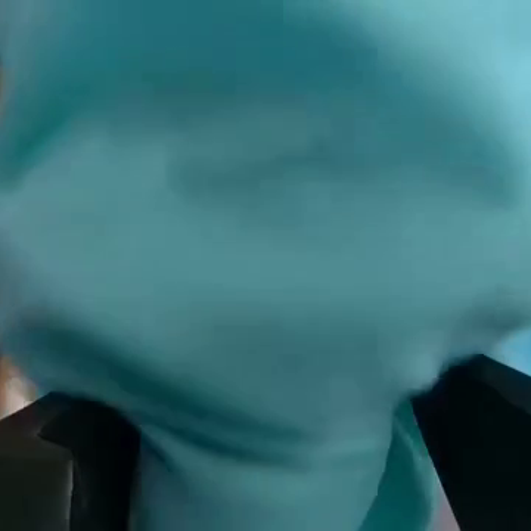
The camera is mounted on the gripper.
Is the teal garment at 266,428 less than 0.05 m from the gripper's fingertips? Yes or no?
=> yes
